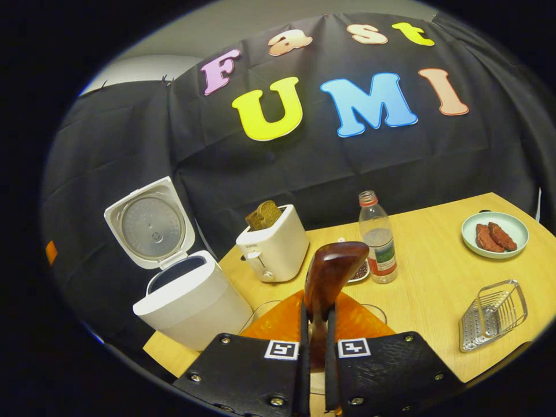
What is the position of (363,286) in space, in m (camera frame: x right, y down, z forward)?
(0.189, 0.208, 0.362)

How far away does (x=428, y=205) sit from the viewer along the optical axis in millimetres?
662

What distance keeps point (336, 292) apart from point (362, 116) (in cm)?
82.0

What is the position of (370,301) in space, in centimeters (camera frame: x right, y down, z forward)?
(18.4, 22.4, 30.9)

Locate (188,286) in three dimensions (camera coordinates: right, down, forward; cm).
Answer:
(-16.3, 14.8, 26.9)

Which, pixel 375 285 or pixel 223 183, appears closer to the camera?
pixel 375 285

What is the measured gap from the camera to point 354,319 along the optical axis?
0.09m

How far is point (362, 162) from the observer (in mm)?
729

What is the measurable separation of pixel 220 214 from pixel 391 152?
955mm

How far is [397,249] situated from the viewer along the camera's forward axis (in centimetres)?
42.8

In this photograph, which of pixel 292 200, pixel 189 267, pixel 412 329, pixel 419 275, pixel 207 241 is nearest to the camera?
pixel 412 329

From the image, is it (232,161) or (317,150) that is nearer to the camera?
(317,150)

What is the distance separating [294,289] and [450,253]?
0.43 meters

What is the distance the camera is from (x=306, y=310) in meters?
0.10

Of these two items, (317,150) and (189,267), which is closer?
(189,267)

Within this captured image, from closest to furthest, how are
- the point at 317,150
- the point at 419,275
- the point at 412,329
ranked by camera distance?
1. the point at 412,329
2. the point at 419,275
3. the point at 317,150

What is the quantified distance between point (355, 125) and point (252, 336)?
33.24 inches

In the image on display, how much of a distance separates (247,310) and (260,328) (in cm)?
33.9

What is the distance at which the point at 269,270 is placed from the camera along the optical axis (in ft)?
1.59

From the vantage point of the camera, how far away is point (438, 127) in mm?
513

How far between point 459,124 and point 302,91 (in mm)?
769

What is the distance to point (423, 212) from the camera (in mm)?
527

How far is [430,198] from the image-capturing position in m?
0.65
